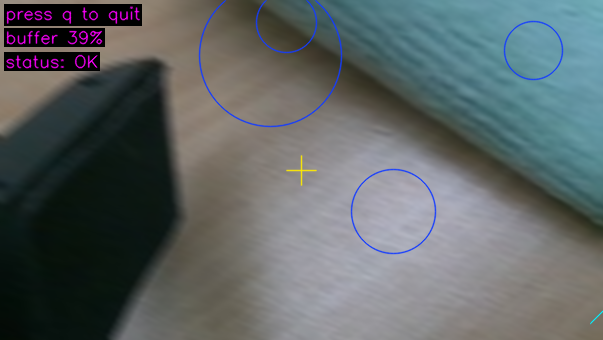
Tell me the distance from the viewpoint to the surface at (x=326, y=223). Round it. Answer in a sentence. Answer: Relative to the camera, the surface at (x=326, y=223) sits at a depth of 4 in.
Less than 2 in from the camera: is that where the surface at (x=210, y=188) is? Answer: no
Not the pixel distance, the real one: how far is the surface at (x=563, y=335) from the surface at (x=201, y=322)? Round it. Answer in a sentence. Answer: The surface at (x=201, y=322) lies at a distance from the surface at (x=563, y=335) of about 2 in.
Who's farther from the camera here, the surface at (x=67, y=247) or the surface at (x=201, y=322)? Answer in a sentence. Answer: Comparing the surface at (x=67, y=247) with the surface at (x=201, y=322), the object at greater depth is the surface at (x=201, y=322).
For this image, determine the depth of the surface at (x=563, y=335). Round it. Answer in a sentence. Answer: The distance between the camera and the surface at (x=563, y=335) comes out to 4 in.
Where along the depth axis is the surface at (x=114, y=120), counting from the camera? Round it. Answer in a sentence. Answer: Relative to the camera, the surface at (x=114, y=120) sits at a depth of 3 in.
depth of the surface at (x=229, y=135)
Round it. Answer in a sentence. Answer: The camera is separated from the surface at (x=229, y=135) by 5 in.
